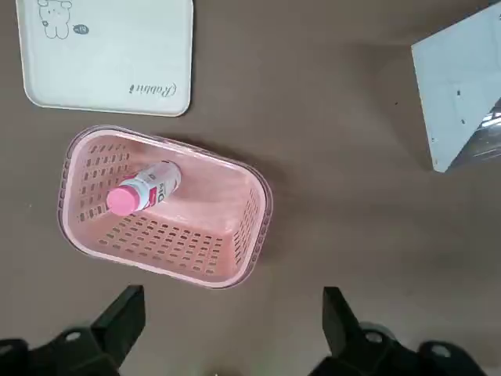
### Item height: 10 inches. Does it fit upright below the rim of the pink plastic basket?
Nope

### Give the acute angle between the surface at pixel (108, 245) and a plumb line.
6 degrees

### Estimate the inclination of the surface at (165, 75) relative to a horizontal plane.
1 degree

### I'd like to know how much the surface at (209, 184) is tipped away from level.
4 degrees

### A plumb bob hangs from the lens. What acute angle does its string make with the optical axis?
12 degrees

